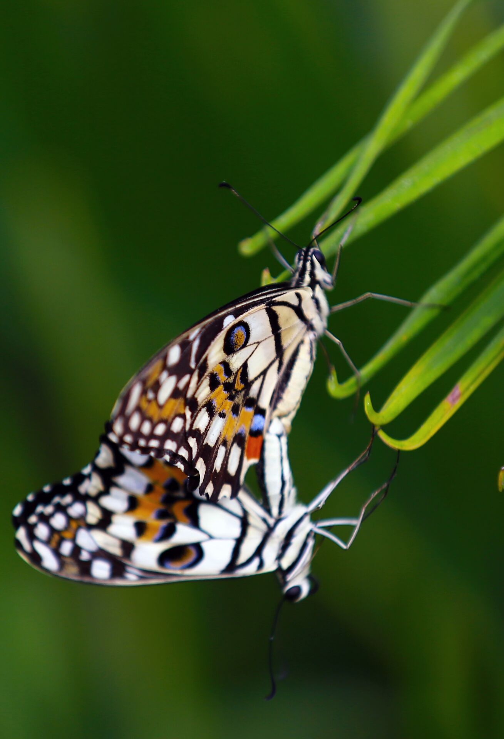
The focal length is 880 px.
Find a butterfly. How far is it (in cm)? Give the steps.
Pixel: (175, 524)
Edge pixels: (12, 521), (373, 509)
Span in pixels = √((373 − 12)² + (521 − 509)²) = 361 px
Real span ≈ 6.4 cm
Depth = focal length × real span / span in pixels = 880 × 6.4 / 361 = 15.6 cm
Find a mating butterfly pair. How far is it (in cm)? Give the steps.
Pixel: (200, 456)
Edge pixels: (93, 580), (335, 267)
Span in pixels = √((335 − 93)² + (580 − 267)²) = 396 px
Real span ≈ 6.8 cm
Depth = focal length × real span / span in pixels = 880 × 6.8 / 396 = 15.1 cm
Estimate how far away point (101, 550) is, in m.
0.157
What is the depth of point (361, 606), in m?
0.192
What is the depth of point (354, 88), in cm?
17.2
